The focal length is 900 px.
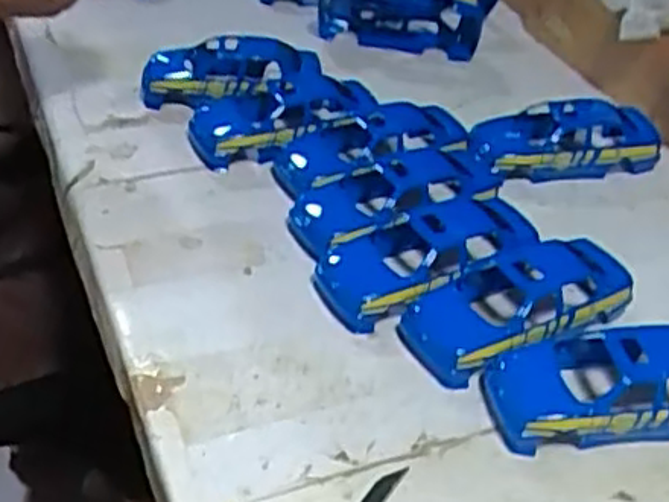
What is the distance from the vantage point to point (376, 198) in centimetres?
56.1

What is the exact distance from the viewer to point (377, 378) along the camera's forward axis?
17.90 inches

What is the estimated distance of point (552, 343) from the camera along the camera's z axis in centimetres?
45.2

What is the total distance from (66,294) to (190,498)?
41.7 cm

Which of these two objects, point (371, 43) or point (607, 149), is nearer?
point (607, 149)

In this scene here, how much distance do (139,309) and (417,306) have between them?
0.150m

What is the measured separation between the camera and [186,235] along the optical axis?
0.526 metres

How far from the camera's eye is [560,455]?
0.429 m

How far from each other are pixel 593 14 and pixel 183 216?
0.365 metres

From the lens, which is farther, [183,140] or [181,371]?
[183,140]

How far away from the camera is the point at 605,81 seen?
2.222 ft

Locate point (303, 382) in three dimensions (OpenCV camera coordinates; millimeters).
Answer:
(-16, 65, 447)

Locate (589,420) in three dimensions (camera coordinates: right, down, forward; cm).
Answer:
(11.8, 7.8, 41.8)

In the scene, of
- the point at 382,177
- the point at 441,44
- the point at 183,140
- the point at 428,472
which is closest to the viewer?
the point at 428,472

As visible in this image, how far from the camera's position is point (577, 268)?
0.468 m

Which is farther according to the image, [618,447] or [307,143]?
[307,143]

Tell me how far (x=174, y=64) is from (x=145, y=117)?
70 mm

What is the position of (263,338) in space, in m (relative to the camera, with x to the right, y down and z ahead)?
(-0.037, 0.046, 0.470)

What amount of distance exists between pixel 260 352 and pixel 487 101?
0.307m

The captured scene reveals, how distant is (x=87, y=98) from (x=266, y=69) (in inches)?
5.13

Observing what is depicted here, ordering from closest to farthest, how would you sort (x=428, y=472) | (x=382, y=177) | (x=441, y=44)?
(x=428, y=472) → (x=382, y=177) → (x=441, y=44)

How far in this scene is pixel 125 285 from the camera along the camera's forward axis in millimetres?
499

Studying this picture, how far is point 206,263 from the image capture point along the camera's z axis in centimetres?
51.4
